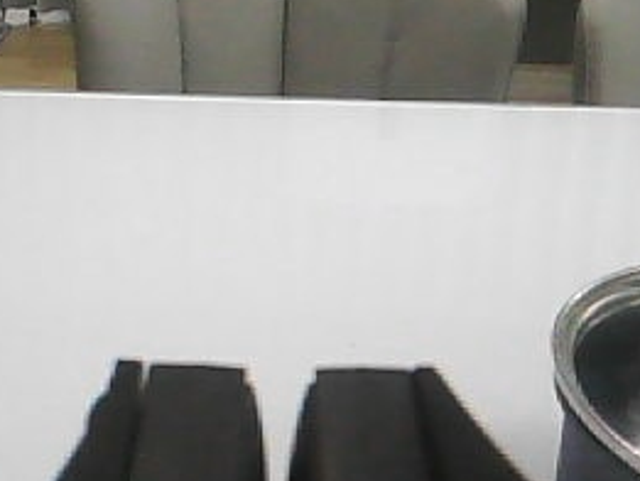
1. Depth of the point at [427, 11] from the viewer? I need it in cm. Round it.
122 cm
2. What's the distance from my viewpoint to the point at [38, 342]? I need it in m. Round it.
0.53 m
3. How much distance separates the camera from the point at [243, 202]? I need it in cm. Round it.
69 cm
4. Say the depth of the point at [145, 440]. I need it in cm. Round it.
10 cm
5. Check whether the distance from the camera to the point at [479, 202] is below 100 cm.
yep
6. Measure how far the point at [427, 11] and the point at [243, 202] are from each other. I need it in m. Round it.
0.59 m
